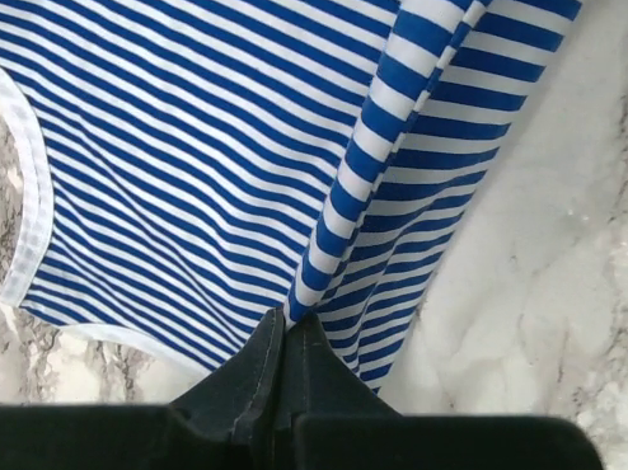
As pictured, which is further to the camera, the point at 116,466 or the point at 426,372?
the point at 426,372

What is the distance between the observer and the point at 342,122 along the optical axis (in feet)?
0.719

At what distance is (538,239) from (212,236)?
155 mm

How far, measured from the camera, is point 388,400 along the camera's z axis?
0.258m

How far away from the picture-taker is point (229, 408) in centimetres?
7.6

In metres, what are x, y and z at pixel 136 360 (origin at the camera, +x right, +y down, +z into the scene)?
(-0.116, 0.082, 0.320)

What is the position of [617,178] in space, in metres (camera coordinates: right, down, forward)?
(0.115, -0.021, 0.188)

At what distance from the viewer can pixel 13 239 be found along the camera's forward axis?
0.327 meters

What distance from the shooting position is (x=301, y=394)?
0.083 metres

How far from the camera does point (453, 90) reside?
16.6 centimetres

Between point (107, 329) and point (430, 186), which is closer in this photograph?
point (430, 186)

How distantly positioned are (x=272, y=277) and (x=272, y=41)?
112mm

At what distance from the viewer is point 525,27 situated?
0.169 m

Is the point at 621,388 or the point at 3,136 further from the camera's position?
the point at 3,136

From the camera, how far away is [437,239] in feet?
0.707

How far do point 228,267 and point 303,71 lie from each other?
10.5 cm

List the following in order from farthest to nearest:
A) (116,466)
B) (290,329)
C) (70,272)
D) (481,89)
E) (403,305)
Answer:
(70,272) > (403,305) > (481,89) > (290,329) > (116,466)

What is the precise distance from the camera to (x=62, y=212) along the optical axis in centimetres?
29.4

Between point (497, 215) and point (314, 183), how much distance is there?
82mm

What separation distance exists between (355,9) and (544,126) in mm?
87

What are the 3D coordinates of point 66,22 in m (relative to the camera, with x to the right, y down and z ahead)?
(-0.124, -0.107, 0.254)

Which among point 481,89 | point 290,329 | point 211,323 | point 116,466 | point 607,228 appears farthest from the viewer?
point 211,323
